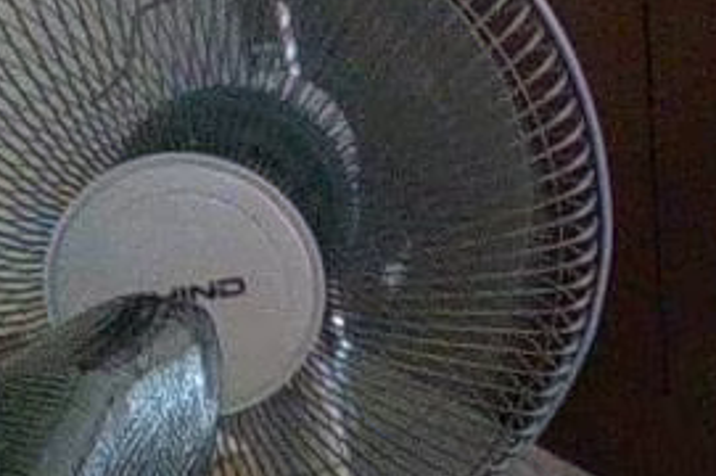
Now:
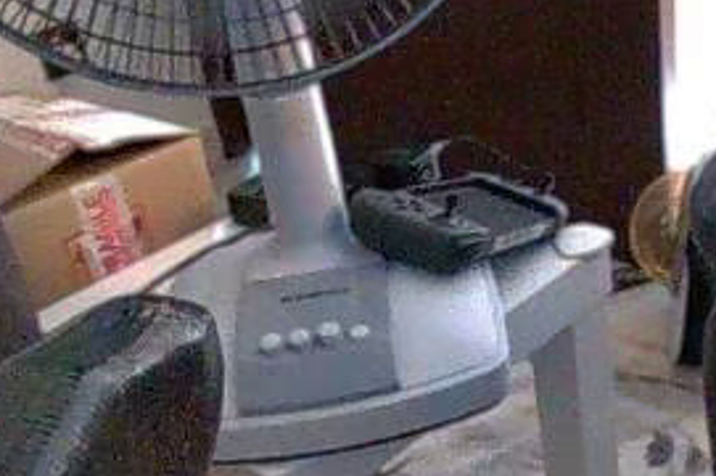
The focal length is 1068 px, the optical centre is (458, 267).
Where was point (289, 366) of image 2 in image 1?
out of view
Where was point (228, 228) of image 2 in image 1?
out of view
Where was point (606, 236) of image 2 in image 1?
out of view
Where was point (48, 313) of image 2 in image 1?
out of view
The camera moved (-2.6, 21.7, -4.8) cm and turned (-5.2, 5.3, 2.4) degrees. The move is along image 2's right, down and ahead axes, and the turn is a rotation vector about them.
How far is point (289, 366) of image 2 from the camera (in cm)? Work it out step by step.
In image 1: out of view, so can't triangulate
Depth ≈ 66.9 cm
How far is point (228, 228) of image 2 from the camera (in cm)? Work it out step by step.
In image 1: out of view, so can't triangulate
Depth ≈ 96.5 cm
